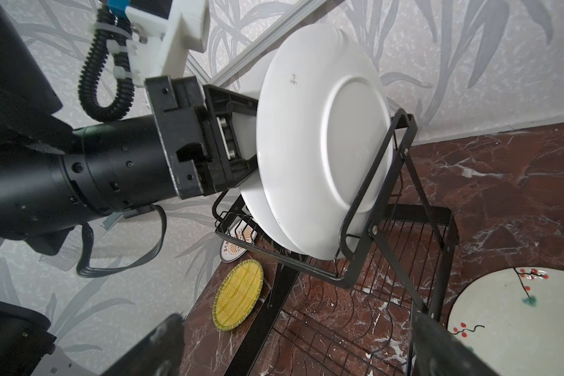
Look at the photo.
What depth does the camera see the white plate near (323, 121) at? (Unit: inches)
around 6.8 in

